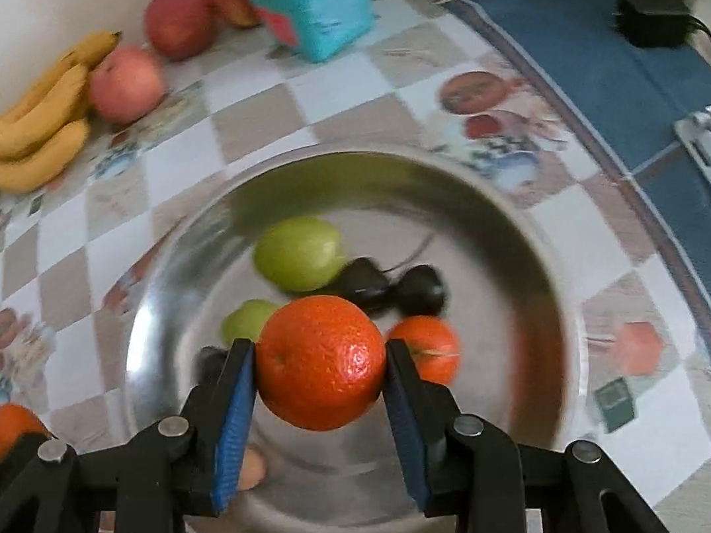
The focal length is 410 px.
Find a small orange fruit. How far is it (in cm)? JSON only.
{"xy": [322, 357], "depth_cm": 10.2}
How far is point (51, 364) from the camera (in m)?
0.26
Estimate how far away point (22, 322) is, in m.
0.29
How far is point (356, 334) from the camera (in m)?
0.11
